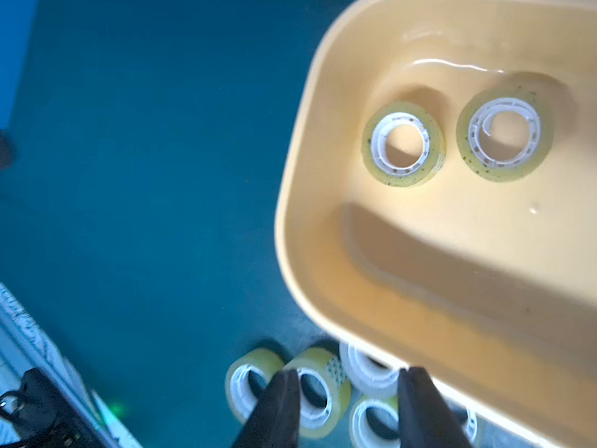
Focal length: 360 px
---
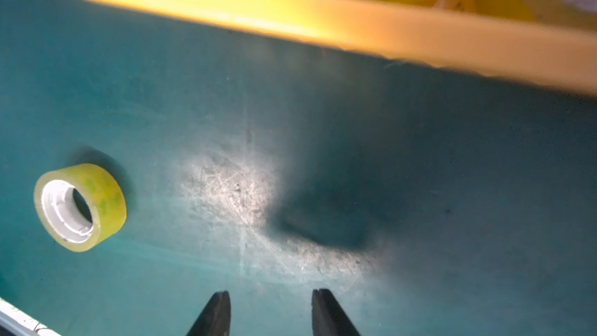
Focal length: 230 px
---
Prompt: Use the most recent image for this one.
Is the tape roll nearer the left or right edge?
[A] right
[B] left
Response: B

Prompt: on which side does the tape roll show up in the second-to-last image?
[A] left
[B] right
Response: B

